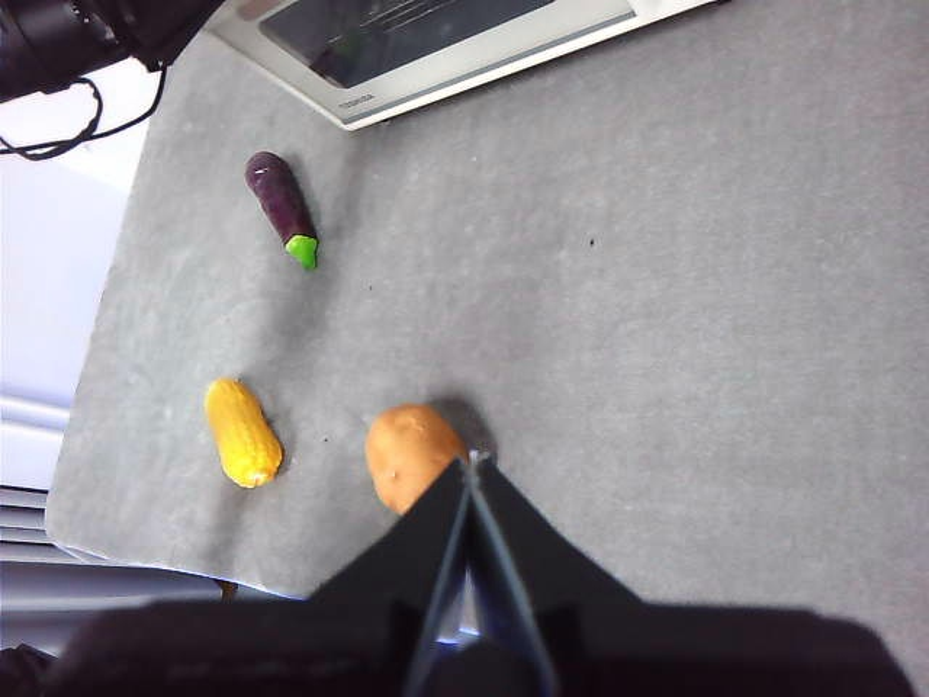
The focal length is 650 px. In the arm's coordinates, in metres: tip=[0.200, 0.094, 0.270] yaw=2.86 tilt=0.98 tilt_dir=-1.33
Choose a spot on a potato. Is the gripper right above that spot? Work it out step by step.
Potato: pixel (402, 453)
Going straight down, the gripper lands at: (796, 599)
Error right in the image ~ -0.208 m
Error up in the image ~ 0.091 m
Image right, in the arm's axes = (cos(yaw), sin(yaw)) = (cos(2.86), sin(2.86)) = (-0.961, 0.278)
Image up, in the arm's axes = (-sin(yaw), cos(yaw)) = (-0.278, -0.961)
Move = error right * image right + error up * image up = -0.208 * (-0.961, 0.278) + 0.091 * (-0.278, -0.961) = (0.175, -0.145) m
New position = tip + move = (0.200, 0.094) + (0.175, -0.145) = (0.375, -0.051) m
Length of the move = sqrt(0.175**2 + (-0.145)**2) = 0.227 m
Lined up (within 0.02 m)? 0.227 >= 0.02, so no
